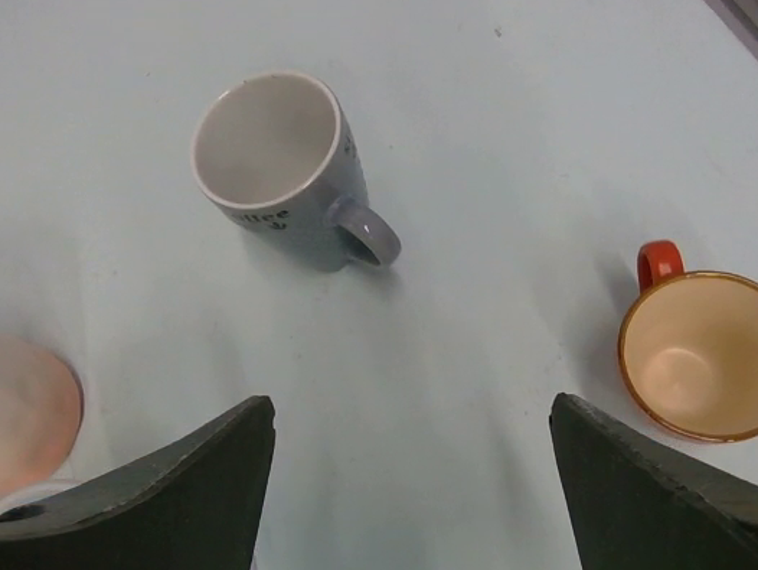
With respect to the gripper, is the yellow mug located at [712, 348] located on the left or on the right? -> Right for the yellow mug located at [712, 348].
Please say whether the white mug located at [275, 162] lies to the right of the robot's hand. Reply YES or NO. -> NO
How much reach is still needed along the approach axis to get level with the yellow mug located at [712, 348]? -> Something like 7 centimetres.
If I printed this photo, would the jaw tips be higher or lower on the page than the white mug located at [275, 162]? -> The jaw tips are lower in the photo.
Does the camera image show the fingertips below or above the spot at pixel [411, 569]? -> The fingertips appear above the spot at pixel [411, 569] in the camera image.
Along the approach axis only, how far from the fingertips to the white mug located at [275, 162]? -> Roughly 15 centimetres ahead of the tips.
